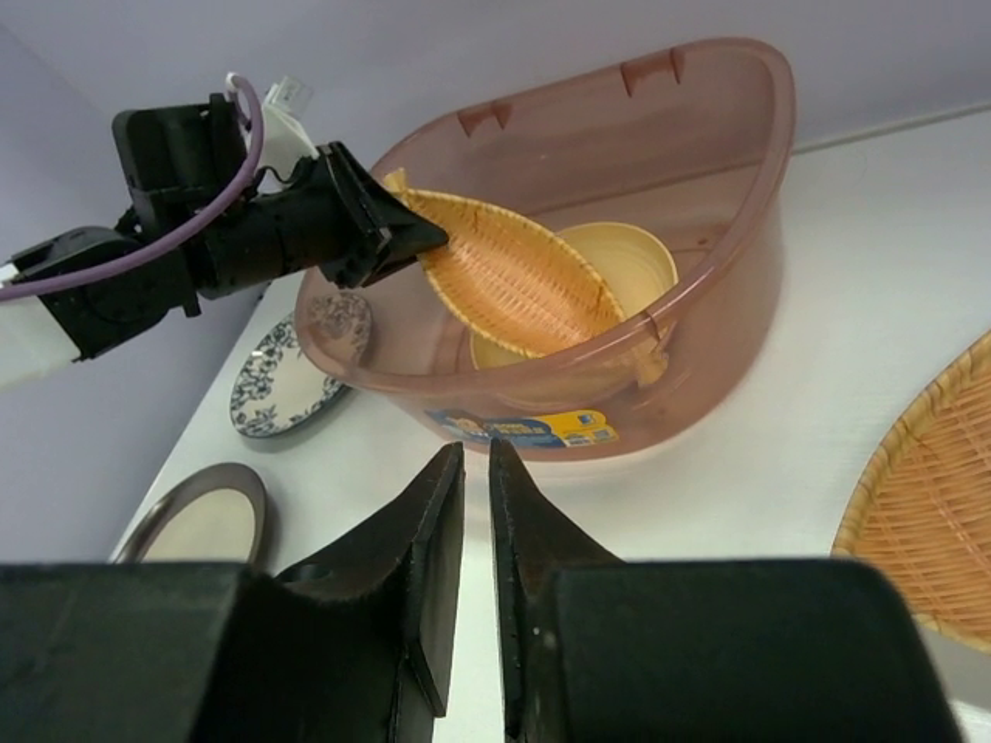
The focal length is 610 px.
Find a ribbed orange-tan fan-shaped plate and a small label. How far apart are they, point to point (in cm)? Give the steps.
Ribbed orange-tan fan-shaped plate: at (507, 277), depth ≈ 50.6 cm
Small label: at (579, 426), depth ≈ 42.4 cm
Offset across the image ≈ 12.6 cm
Depth offset = 50.6 - 42.4 = 8.2 cm
Total distance = sqrt(offset across the image^2 + depth offset^2) = sqrt(12.6^2 + 8.2^2) = 15.0 cm
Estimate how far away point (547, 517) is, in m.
0.10
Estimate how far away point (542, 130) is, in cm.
58.9
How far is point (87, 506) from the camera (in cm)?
77.3
